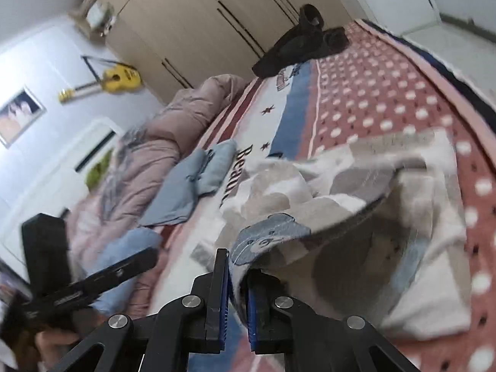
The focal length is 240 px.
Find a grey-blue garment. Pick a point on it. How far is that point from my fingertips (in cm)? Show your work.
Where the fingertips would meet: at (234, 261), depth ≈ 12.9 cm
Grey-blue garment: at (173, 205), depth ≈ 57.1 cm
Ahead = object depth − fingertip depth = 57.1 − 12.9 = 44.2 cm
Right of the fingertips ≈ -14.8 cm
Down from the fingertips ≈ -1.3 cm
Total distance = √(ahead² + right² + down²) = √(44.2² + (-14.8)² + (-1.3)²) = 46.6 cm
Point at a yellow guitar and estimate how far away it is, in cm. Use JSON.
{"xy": [119, 78], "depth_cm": 203.6}
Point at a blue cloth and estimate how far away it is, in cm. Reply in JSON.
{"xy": [219, 157], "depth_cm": 56.4}
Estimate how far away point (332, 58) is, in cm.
62.7
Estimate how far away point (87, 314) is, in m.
0.195
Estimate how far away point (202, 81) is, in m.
2.114
